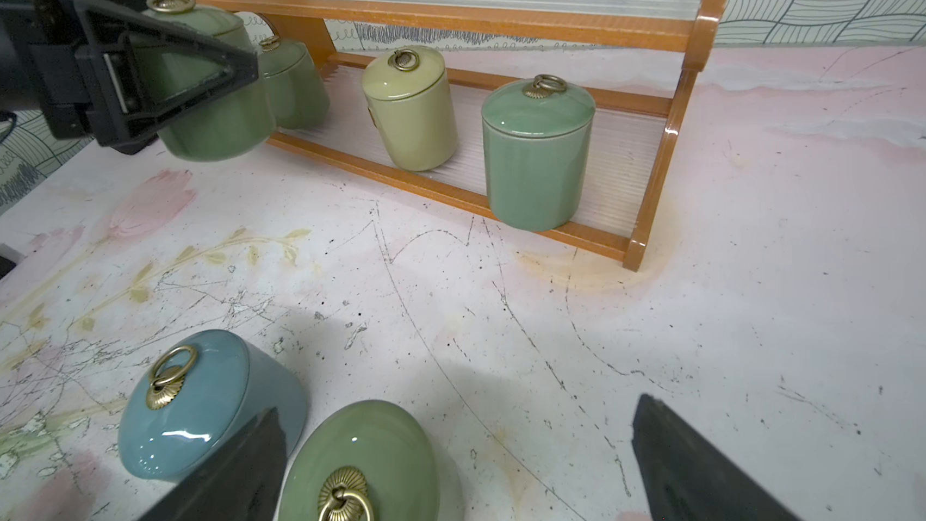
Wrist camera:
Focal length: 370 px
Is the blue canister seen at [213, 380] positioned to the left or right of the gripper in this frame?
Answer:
Hmm, left.
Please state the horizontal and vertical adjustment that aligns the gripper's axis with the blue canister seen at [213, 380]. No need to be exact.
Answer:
Go 14 cm left and 8 cm down.
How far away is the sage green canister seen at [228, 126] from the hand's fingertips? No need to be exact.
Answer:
My estimate: 24 cm.
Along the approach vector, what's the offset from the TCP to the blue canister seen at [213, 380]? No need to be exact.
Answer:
Close to 8 cm.
